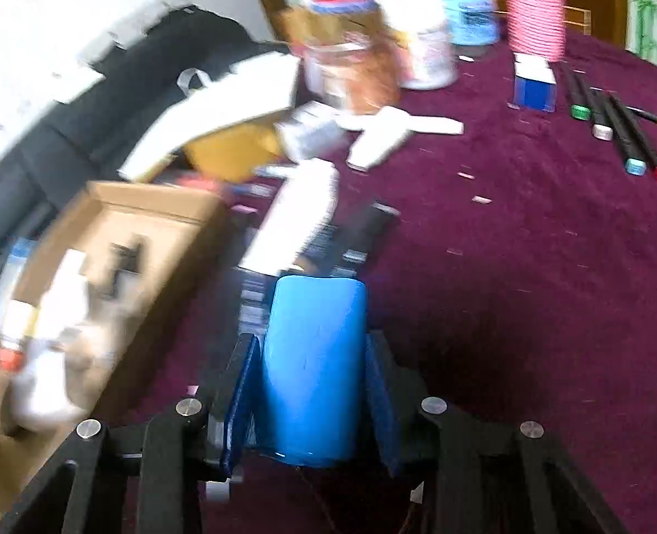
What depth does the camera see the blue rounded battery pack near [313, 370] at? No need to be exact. I'd estimate 108 mm.
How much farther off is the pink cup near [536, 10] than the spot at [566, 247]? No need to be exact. Around 91 mm, I think.
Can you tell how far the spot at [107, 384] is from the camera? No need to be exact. Around 164 mm.
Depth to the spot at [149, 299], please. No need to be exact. 189 mm.
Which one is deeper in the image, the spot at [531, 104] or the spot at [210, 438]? Looks like the spot at [531, 104].
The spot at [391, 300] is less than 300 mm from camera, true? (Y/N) Y
